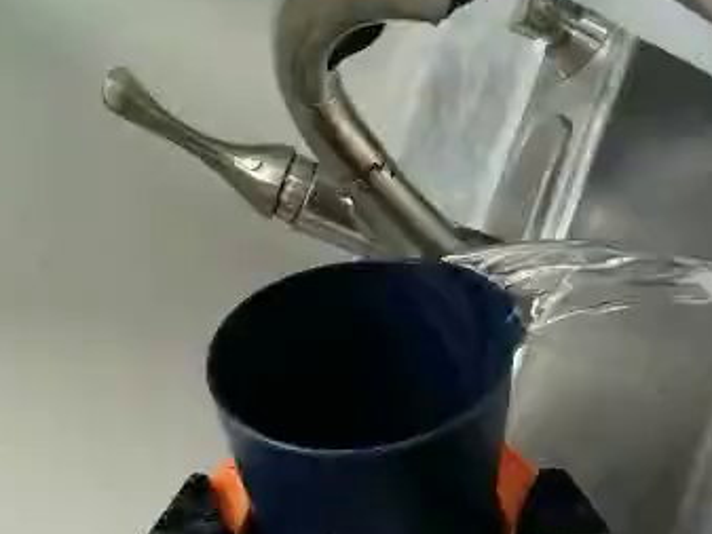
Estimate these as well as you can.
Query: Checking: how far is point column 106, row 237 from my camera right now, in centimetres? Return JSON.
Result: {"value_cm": 40.0}
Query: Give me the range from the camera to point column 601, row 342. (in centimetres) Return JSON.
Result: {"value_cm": 34.1}
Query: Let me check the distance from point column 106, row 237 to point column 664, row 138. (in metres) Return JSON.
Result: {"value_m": 0.409}
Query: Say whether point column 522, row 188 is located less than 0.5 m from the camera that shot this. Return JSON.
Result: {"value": true}
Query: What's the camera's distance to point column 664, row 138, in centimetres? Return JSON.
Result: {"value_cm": 36.4}
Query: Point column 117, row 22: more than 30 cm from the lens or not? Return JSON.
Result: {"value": true}
